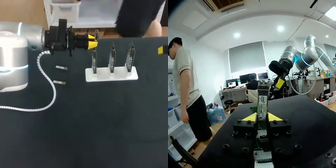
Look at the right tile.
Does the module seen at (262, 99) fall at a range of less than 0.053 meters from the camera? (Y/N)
N.
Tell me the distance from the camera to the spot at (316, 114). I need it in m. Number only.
0.26
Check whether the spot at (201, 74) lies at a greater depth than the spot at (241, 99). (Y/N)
N.
